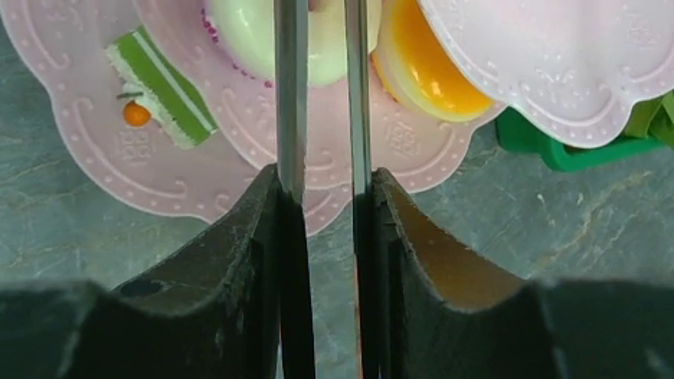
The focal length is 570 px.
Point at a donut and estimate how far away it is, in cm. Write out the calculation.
Pixel: (418, 75)
Edge pixels: (383, 15), (457, 121)
Size in the image = √((457 - 383)² + (121 - 15)²) = 129 px
Actual size ≈ 5.4 cm
Depth = focal length · actual size / size in the image = 570 · 5.4 / 129 = 23.9 cm
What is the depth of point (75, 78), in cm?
27.5
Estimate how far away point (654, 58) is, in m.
0.181
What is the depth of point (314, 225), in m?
0.323
